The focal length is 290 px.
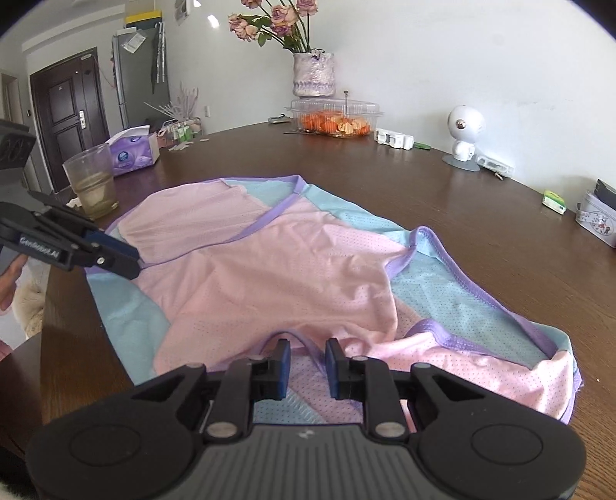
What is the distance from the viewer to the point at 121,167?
0.521 m

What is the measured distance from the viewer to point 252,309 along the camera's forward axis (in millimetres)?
208

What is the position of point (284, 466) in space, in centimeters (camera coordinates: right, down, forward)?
(-0.4, 3.5, 4.4)

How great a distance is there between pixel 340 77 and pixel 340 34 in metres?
0.157

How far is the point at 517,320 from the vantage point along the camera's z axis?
18.2 centimetres

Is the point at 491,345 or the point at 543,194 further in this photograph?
the point at 543,194

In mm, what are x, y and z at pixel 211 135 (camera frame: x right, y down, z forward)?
(-296, -432, 764)

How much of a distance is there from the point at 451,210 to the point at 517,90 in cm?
39.5

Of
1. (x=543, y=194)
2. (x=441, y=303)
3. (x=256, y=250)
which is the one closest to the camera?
(x=441, y=303)

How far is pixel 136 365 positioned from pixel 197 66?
2.287m

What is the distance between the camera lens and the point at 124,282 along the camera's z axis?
239 millimetres

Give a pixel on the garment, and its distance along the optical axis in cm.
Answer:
(277, 277), 23.6 cm

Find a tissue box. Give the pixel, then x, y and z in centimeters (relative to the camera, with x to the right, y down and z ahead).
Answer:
(133, 152), at (-39.6, -28.3, 51.5)

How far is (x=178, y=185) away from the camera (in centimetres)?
43.8

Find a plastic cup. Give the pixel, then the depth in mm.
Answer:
(92, 184), 348 mm

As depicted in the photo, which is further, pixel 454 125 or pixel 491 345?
pixel 454 125

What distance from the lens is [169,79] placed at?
2.244 m

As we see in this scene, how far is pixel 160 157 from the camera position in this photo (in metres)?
0.621

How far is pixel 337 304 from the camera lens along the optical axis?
0.210 meters

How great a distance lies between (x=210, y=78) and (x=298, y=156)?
1637 mm
